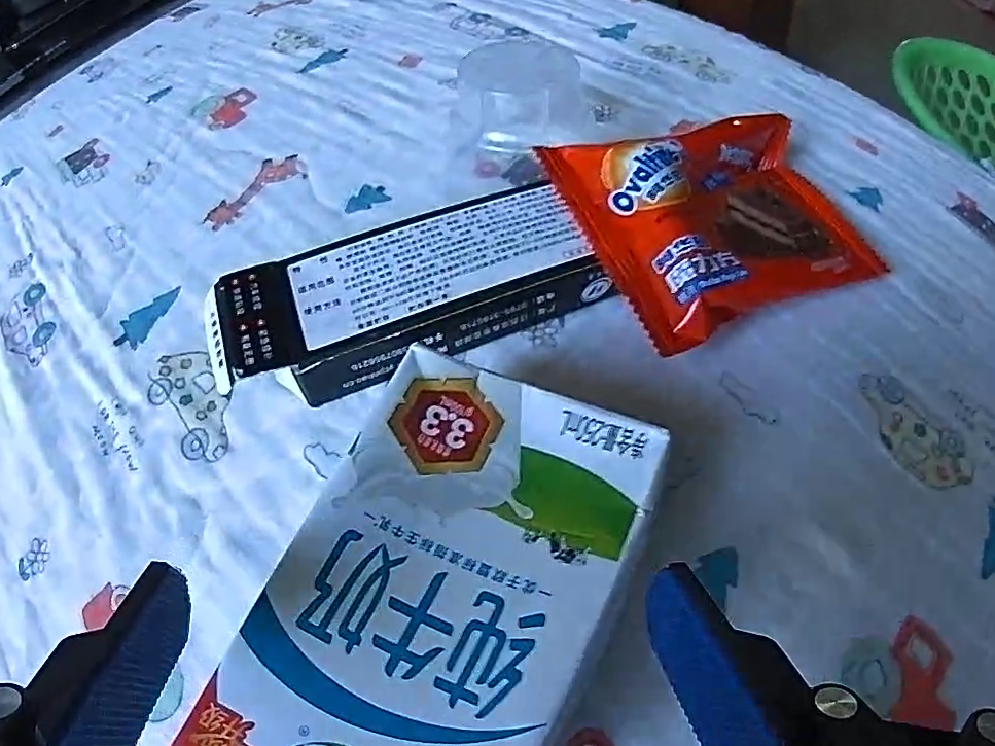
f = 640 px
**Question:** What's the real length of the white label located at (382, 279), longest dimension (millimetres)?
**Answer:** 91 mm

**Question:** Depth estimate for the white milk carton, please. Use millimetres.
**Answer:** 109 mm

**Question:** please estimate depth for the orange wrapper
Use millimetres.
**Answer:** 174 mm

**Question:** What's the distance from my viewpoint to the white label located at (382, 279) (millimetres)?
**Answer:** 191 mm

